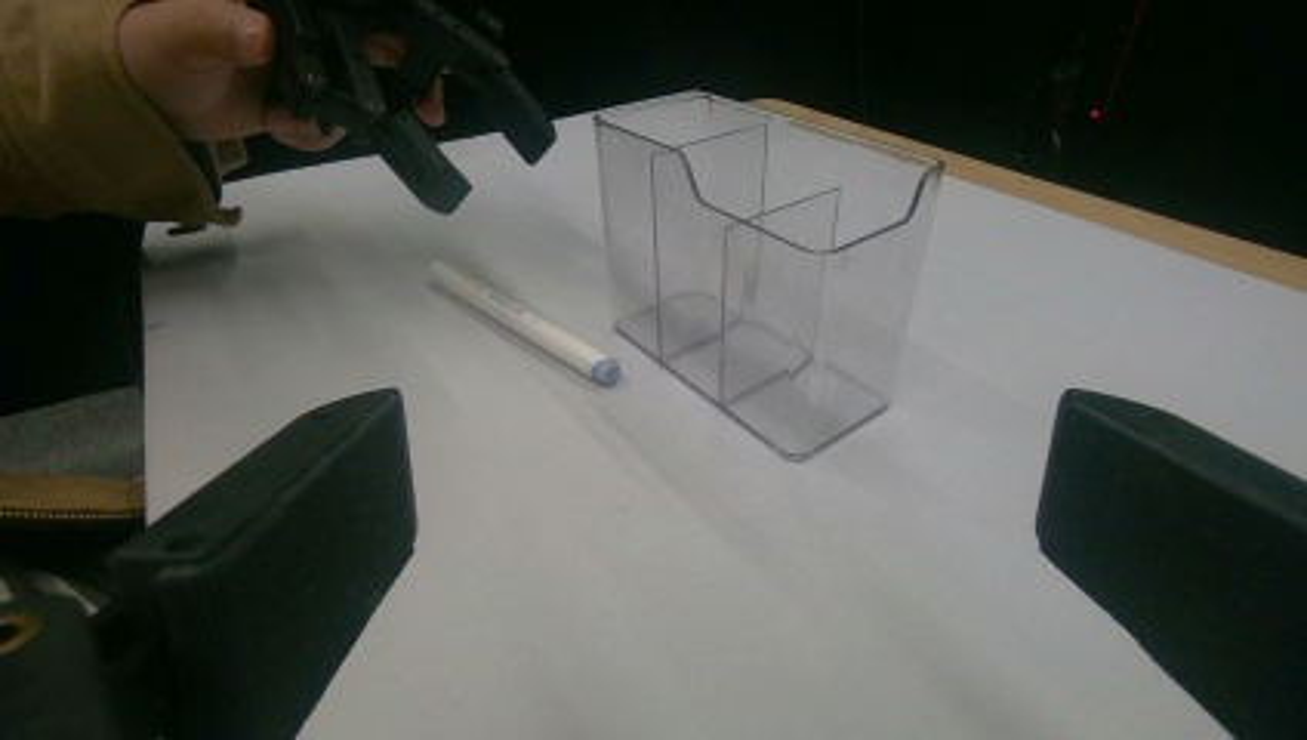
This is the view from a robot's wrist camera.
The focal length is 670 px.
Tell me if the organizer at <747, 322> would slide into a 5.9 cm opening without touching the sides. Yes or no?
No.
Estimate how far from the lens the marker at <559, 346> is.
~30.0 cm.
